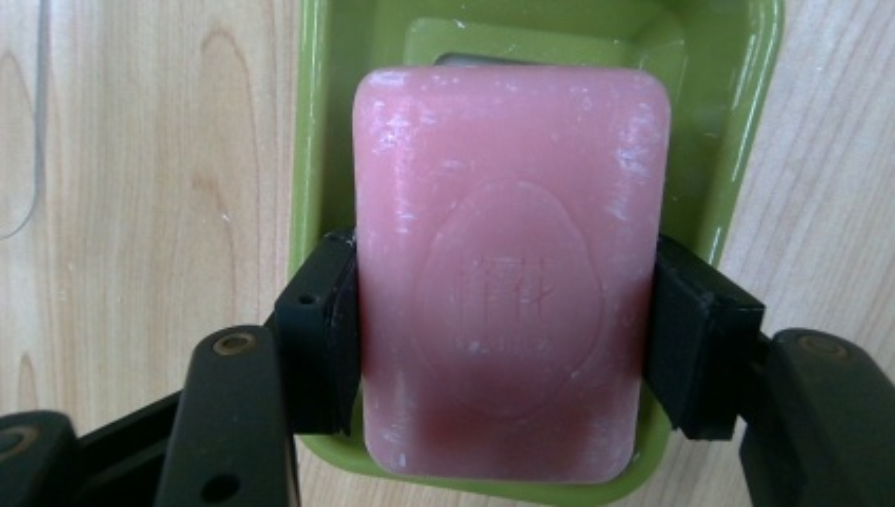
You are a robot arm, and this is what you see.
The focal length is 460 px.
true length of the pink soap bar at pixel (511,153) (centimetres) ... 6.9
